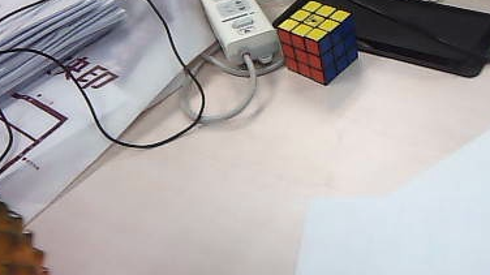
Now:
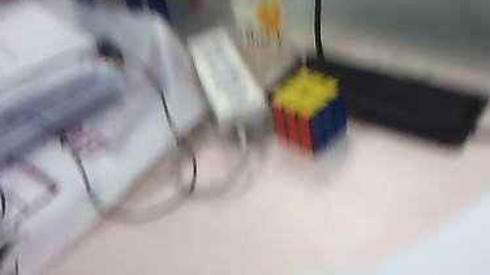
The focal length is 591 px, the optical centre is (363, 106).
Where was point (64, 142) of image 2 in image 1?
[69, 75]
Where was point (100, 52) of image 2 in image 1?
out of view
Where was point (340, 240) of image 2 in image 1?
[353, 168]
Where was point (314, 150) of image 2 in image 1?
[325, 79]
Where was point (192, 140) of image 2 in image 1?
[199, 69]
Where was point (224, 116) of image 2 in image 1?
[231, 46]
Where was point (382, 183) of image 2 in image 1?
[395, 111]
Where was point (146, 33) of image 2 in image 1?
out of view
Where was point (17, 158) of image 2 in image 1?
[22, 92]
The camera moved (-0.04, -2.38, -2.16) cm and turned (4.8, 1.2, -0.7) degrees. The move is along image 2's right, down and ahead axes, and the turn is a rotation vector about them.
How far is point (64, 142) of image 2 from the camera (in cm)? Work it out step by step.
Same point in image 1: (69, 75)
Lens distortion: small
Corrected for the turn = (69, 75) rotated by (-4.8, -1.2, 0.7) degrees = (54, 121)
Shift in y = 121 − 142 = -21 px
Pixels from centre = 121 − 106 = 15 px
Depth = (focal length × move down − pixels from centre × move ahead) ÷ shift = (591 × (-2.38) − 15 × (-2.16)) ÷ (-21) = (-1406.58 − (-32.4)) ÷ (-21) = -1374.18 ÷ (-21) = 65.4 cm
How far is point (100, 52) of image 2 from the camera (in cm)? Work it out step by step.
Same point in image 1: out of view, so can't triangulate
Estimated depth ≈ 70.1 cm
